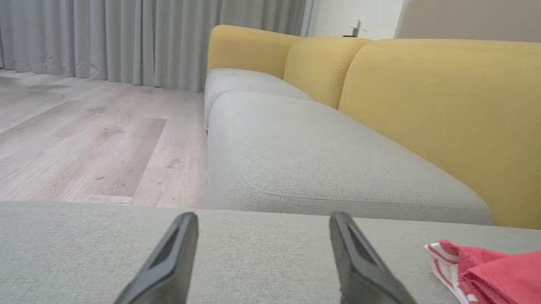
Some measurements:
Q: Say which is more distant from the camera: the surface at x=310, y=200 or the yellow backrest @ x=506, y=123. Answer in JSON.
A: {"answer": "yellow backrest @ x=506, y=123"}
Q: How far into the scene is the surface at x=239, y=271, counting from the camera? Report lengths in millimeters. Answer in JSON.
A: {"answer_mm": 270}
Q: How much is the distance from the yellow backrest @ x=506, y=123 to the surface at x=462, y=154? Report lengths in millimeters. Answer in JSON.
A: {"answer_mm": 129}
